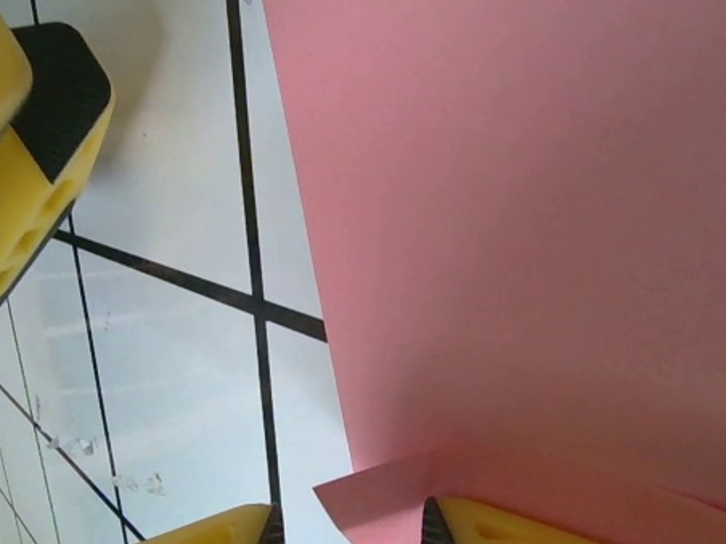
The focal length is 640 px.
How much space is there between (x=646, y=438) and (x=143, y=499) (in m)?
0.17

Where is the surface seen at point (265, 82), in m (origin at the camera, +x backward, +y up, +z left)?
(-0.106, 0.031, 0.016)

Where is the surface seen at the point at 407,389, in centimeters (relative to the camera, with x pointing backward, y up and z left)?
(-9.6, -1.8, -0.7)

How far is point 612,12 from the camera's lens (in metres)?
0.06

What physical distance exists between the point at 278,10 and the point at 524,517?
0.269ft

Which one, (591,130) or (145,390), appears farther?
(145,390)

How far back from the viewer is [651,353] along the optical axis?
67mm

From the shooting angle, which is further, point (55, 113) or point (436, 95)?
point (55, 113)

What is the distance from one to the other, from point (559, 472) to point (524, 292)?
0.90 inches

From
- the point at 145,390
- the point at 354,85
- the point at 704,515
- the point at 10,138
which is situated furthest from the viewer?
the point at 145,390

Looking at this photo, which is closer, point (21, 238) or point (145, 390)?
point (21, 238)

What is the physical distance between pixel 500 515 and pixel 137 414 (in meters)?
0.13

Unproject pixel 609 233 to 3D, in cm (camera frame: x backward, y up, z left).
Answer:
(-6.8, 0.4, -2.6)

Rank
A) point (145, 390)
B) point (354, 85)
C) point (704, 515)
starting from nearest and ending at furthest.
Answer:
point (704, 515) < point (354, 85) < point (145, 390)

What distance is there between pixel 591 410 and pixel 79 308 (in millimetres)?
175

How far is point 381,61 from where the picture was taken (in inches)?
3.40

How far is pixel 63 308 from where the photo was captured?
0.21m

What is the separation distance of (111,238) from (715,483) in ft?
0.50

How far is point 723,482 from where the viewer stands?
0.06 m

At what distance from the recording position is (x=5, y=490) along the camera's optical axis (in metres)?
0.39

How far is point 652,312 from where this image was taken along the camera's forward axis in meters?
0.07

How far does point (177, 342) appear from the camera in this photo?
0.15 meters

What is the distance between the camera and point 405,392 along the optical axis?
96 millimetres
